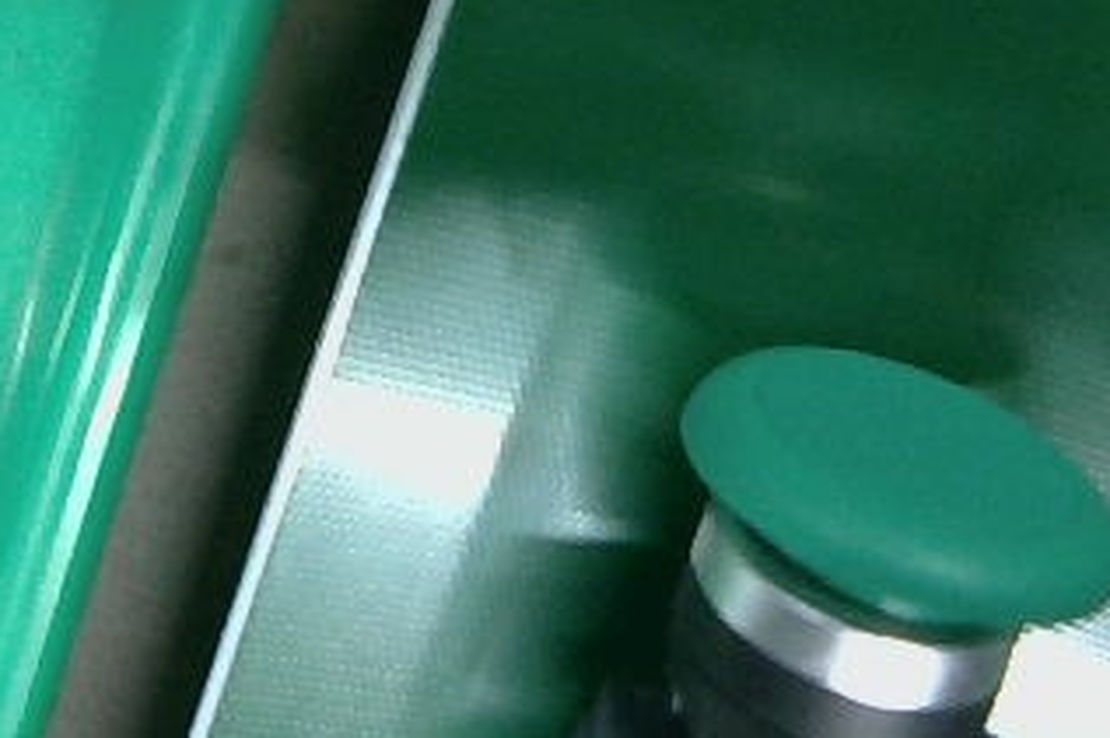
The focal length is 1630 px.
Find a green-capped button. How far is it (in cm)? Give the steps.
Pixel: (894, 484)
Opposite edges: (699, 389), (1109, 594)
Apparent size = sqrt((1109 - 699)**2 + (594 - 389)**2) = 458 px
Real size ~ 4.0 cm
Depth = focal length * real size / apparent size = 1630 * 4.0 / 458 = 14.2 cm
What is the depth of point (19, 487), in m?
0.207
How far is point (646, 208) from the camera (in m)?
0.154
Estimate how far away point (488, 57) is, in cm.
14.9
